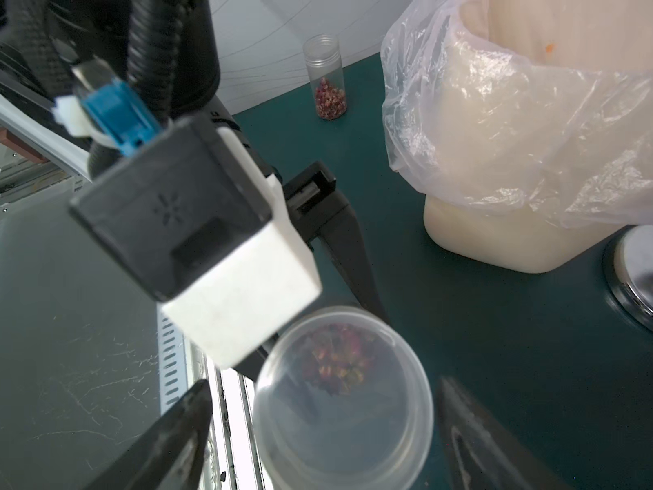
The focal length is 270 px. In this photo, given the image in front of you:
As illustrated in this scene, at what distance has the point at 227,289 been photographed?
65mm

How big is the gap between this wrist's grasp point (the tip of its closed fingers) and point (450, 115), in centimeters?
19.6

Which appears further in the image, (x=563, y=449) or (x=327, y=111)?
(x=327, y=111)

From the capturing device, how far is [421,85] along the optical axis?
21.7cm

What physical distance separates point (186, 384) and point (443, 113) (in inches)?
16.62

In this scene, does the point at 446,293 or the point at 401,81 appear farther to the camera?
the point at 446,293

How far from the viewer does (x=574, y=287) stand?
1.181 feet

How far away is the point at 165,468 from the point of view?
0.243 ft

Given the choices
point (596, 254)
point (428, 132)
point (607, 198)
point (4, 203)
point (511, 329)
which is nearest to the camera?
point (607, 198)

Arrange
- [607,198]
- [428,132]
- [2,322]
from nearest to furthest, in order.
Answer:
[607,198]
[428,132]
[2,322]

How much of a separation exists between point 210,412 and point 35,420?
499 mm

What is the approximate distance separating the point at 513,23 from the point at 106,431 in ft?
2.20

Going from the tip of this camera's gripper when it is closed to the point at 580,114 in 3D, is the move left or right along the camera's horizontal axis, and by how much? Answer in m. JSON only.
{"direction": "right", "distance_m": 0.150}

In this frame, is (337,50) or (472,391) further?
(337,50)

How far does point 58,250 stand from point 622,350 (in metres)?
0.89

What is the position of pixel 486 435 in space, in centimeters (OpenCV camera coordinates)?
(4.2, 4.7, 7.4)

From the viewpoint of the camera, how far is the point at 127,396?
1.249ft

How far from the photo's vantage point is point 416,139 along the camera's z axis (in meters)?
0.23

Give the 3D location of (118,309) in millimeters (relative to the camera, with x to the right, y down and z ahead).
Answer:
(-341, 98, 445)

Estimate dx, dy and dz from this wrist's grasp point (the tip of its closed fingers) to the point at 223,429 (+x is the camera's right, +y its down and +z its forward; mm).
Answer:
(-128, 166, 249)

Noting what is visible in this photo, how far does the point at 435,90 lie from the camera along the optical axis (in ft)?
0.68

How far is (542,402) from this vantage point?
1.026 feet

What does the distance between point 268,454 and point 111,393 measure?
1.422 ft

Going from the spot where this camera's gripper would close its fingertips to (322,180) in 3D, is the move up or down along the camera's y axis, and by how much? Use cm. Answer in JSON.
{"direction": "up", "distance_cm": 7.9}

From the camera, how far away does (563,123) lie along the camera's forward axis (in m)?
0.17

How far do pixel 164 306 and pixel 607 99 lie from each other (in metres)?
0.23

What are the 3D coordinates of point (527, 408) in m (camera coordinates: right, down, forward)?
(0.222, 0.168, 0.313)
